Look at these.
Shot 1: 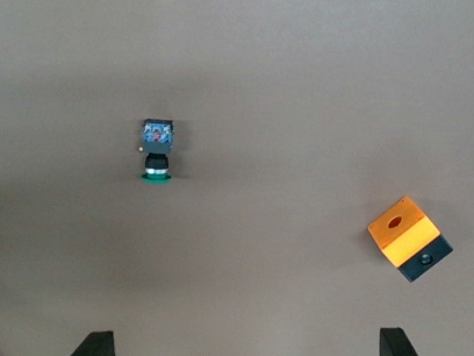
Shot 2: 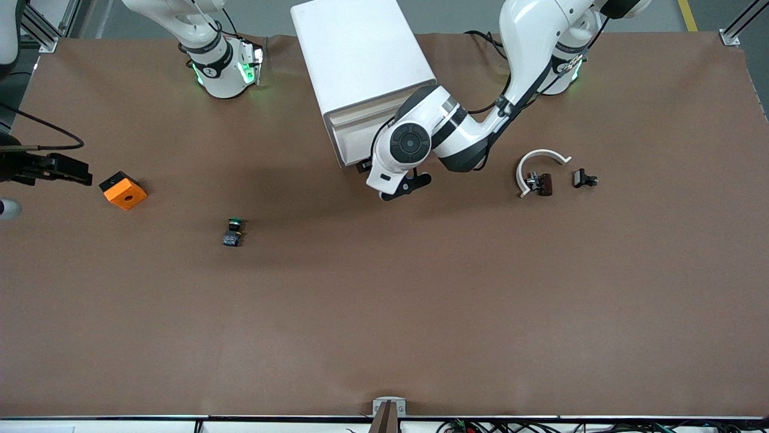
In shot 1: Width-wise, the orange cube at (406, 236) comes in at 7 cm.
